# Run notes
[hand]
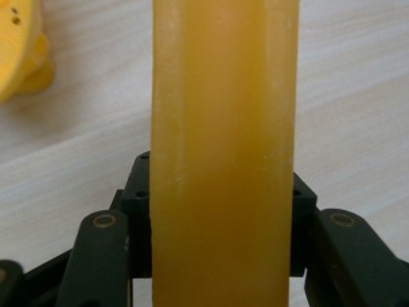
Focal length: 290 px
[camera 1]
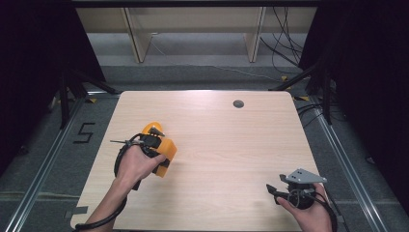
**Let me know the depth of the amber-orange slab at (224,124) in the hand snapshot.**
Close to 6.5 cm.

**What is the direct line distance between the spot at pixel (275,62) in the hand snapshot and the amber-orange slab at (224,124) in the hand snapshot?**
Looks like 1.8 cm.

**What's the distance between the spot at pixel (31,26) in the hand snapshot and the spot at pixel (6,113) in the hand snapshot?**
It's about 6.9 cm.

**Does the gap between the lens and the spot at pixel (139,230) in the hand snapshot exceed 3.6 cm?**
Yes.

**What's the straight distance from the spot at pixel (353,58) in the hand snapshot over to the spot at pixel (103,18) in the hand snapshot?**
It comes to 17.4 cm.

